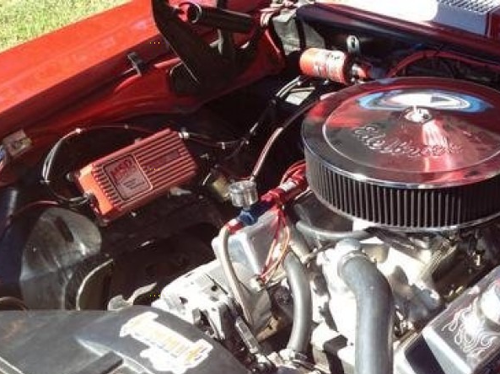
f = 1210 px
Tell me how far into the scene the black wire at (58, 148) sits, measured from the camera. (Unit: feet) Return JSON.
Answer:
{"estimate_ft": 6.6}
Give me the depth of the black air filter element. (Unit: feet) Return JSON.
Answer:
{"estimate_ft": 6.1}
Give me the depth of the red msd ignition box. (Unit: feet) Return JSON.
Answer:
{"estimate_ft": 6.8}
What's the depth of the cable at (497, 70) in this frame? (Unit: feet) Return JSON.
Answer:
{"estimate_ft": 6.8}
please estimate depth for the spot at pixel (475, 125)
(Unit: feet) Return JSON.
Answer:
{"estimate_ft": 6.3}
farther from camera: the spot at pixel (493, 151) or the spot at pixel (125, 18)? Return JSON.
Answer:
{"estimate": "spot at pixel (125, 18)"}
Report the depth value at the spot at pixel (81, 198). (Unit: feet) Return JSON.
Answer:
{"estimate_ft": 6.6}
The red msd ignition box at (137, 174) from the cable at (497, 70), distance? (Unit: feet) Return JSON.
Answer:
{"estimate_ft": 2.1}
